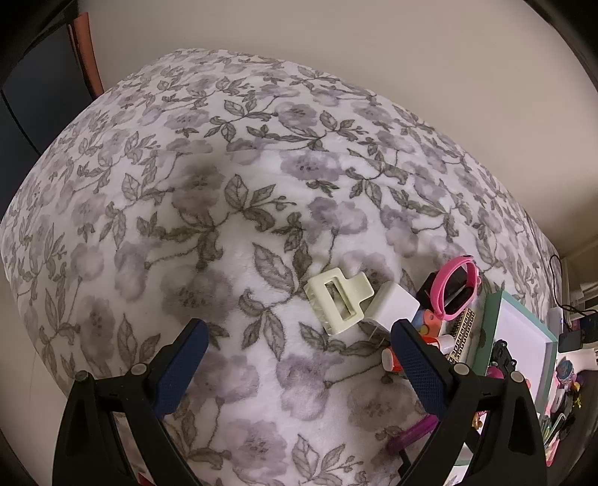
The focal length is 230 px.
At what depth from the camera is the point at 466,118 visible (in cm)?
30.9

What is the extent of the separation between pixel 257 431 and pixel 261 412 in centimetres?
2.1

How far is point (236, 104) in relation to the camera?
0.296 m

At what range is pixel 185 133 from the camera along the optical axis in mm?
263

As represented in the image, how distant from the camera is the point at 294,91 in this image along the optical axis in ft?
1.070

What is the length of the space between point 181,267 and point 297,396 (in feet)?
0.530

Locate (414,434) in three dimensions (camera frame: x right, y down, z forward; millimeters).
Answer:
(124, 188, 166)

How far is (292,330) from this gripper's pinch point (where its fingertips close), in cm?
7.5

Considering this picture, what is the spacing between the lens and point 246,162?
0.798 feet

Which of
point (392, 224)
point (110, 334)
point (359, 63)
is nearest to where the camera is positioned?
point (110, 334)

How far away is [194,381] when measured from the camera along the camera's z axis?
16.9cm

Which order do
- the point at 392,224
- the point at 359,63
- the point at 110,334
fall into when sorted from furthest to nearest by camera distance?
the point at 359,63 > the point at 392,224 > the point at 110,334

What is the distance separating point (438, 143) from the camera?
33.4 centimetres

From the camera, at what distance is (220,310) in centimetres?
19.5

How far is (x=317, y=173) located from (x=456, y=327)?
24.6 centimetres

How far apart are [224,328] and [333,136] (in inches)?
10.98

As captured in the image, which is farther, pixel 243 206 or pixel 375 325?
pixel 243 206

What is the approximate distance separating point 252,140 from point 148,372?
0.285 m

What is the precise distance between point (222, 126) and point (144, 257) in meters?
0.204

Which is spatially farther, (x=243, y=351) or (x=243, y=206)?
(x=243, y=206)

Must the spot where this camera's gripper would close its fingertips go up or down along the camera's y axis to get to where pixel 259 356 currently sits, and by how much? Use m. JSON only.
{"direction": "down", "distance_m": 0.053}

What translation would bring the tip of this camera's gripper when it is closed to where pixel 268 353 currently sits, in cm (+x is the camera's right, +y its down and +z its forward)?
(-2.5, 5.0, 5.8)

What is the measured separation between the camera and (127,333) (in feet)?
0.561

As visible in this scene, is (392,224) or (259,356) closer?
(259,356)

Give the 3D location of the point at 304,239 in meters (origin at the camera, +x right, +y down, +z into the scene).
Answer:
(0.006, -0.018, 0.230)

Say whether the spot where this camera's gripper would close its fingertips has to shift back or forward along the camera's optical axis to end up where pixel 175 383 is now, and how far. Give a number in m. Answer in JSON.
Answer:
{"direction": "back", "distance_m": 0.060}

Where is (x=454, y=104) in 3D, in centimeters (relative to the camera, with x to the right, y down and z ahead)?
(31.2, -30.5, 30.1)
